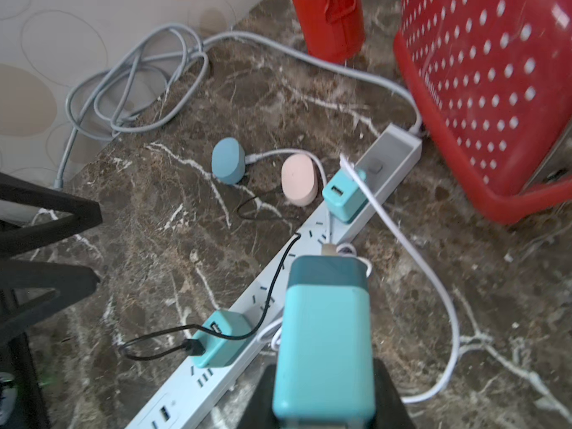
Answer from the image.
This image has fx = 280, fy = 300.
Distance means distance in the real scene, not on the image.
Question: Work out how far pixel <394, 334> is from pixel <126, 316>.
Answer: Looks like 32.5 cm.

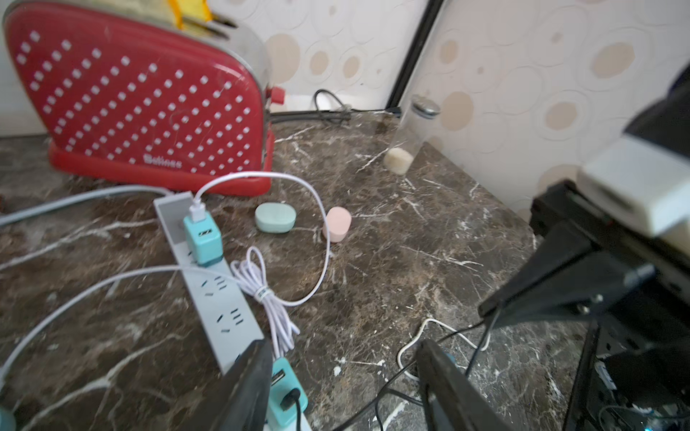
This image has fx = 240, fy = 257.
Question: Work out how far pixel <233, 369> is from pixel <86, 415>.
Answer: Looks like 24.0 cm.

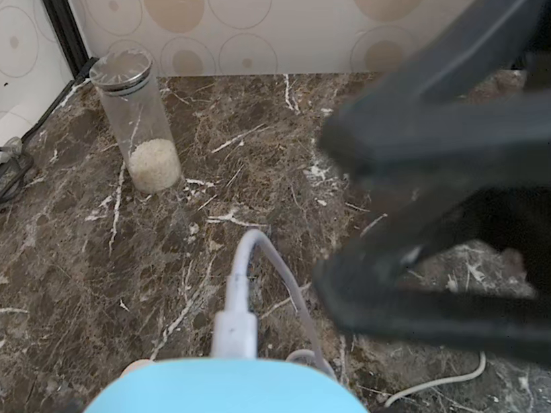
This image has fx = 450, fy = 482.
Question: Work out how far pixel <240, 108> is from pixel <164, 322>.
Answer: Looks like 32.8 cm.

